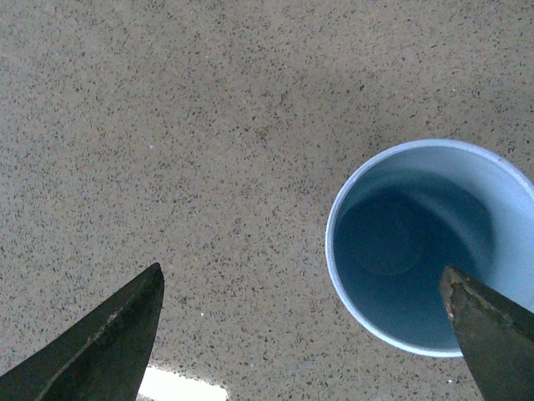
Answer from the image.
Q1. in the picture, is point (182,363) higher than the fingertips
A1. No

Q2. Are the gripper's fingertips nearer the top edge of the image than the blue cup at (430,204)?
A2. No

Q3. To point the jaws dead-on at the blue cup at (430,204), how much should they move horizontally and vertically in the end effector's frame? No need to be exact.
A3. Right: 9 centimeters, then down: 3 centimeters

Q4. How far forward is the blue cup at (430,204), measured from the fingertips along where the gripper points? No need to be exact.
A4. Roughly 9 centimeters

